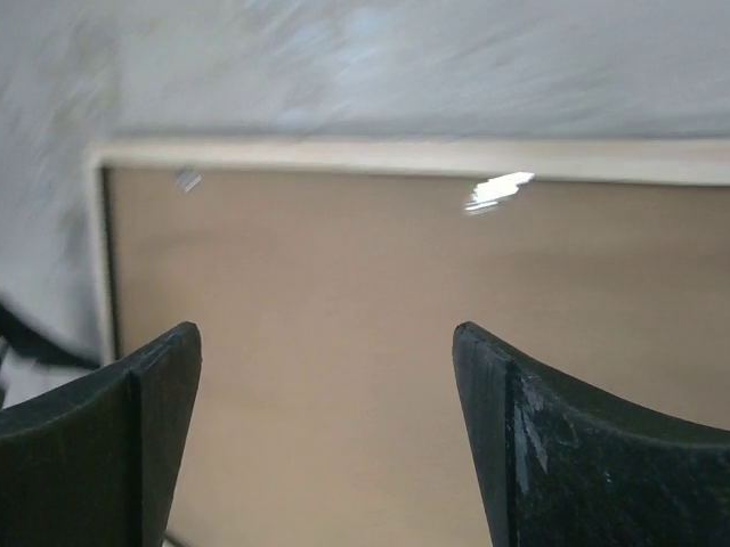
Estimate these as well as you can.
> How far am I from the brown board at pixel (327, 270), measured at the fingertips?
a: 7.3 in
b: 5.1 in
b
